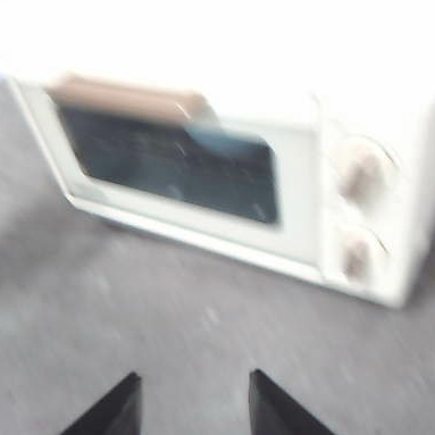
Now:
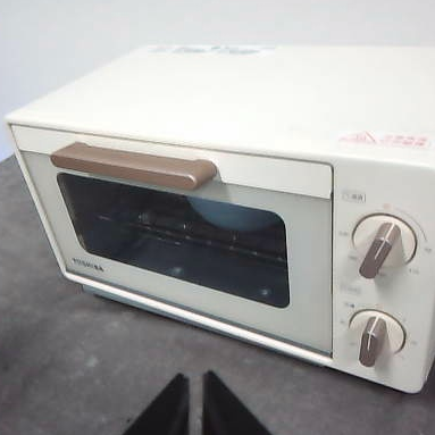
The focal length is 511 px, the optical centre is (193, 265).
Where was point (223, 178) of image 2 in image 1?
[214, 110]
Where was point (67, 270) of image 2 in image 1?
[71, 197]
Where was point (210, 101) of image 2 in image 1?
[201, 26]
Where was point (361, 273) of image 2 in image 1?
[345, 198]
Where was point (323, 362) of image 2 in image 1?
[313, 278]
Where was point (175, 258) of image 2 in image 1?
[173, 184]
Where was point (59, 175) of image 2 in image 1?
[57, 106]
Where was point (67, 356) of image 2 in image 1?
[78, 279]
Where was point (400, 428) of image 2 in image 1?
[381, 334]
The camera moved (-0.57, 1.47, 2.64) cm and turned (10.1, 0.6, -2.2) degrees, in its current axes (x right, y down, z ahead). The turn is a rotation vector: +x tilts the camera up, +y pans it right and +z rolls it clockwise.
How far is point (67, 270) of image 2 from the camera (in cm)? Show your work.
In image 1: (71, 197)
Lens distortion: small
Corrected for the turn = (71, 197) rotated by (-10.1, -0.6, 2.2) degrees = (67, 283)
Parallax in y = 283 - 270 = 13 px
Pixels from centre = 283 - 265 = 18 px
Depth = (focal length * move down - pixels from centre * move ahead) / parallax = (511 * 1.47 - 18 * 2.64) / 13 = (751.17 - 47.52) / 13 = 703.65 / 13 = 54.1 cm
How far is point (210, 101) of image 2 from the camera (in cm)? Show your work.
In image 1: (201, 26)
Lens distortion: small
Corrected for the turn = (201, 26) rotated by (-10.1, -0.6, 2.2) degrees = (202, 129)
Parallax in y = 129 - 101 = 28 px
Pixels from centre = 129 - 265 = -136 px
Depth = (focal length * move down - pixels from centre * move ahead) / parallax = (511 * 1.47 - (-136) * 2.64) / 28 = (751.17 - (-359.04)) / 28 = 1110.21 / 28 = 39.7 cm
